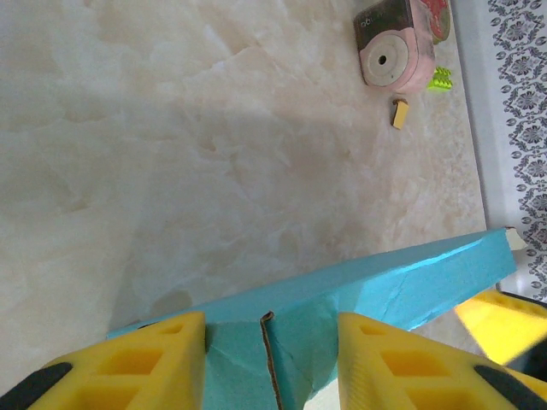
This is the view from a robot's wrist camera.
Operator: how far the cardboard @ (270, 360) from gripper fingers
Use centimeters. Number only.
Robot: 1.5
Operator: Homework: in the wrist camera image, how far above or below the gripper axis is the small yellow block @ (402, 110)? Use centimeters.
Robot: up by 0.3
Operator: If I wanted my jaws lined up with the small yellow block @ (402, 110), how far would I slide sideways? Use centimeters.
Robot: right by 15.2
Operator: What's the approach distance from the fingertips to the small yellow block @ (402, 110)? Use centimeters. Number only.
Robot: 32.8
